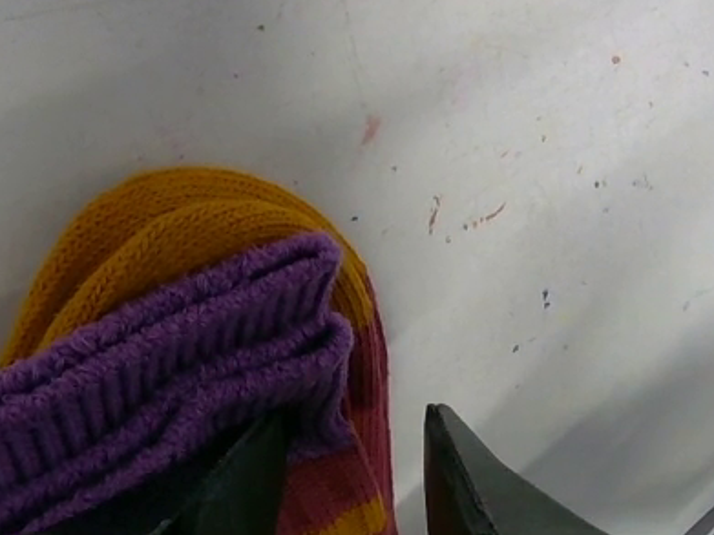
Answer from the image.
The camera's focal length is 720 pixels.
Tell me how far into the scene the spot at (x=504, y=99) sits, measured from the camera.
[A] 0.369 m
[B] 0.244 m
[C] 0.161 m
[C] 0.161 m
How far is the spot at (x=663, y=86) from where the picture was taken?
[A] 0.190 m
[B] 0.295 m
[A] 0.190 m
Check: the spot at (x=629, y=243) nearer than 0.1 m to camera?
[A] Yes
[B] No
[B] No
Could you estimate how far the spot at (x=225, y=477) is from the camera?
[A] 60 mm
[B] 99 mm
[B] 99 mm
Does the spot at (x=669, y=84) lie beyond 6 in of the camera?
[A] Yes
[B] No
[A] Yes
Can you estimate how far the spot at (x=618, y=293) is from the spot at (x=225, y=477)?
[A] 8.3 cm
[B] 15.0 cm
[B] 15.0 cm
